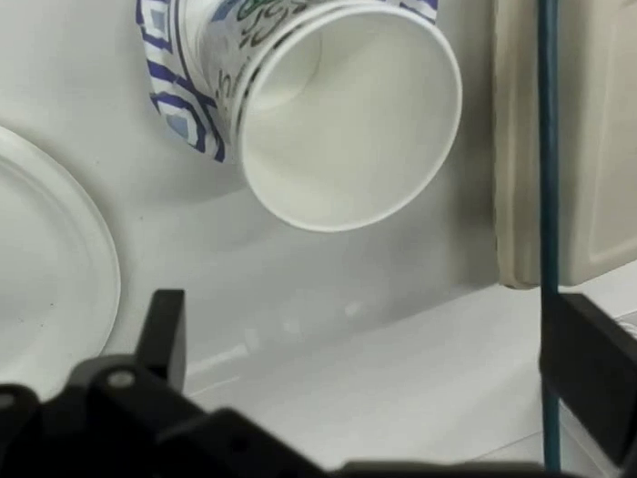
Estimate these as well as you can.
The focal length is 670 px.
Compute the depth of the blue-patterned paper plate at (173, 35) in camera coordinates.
It's 31.0 cm away.
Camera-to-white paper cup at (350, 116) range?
The camera is 32.0 cm from the white paper cup at (350, 116).
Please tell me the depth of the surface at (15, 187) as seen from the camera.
Depth: 33.3 cm.
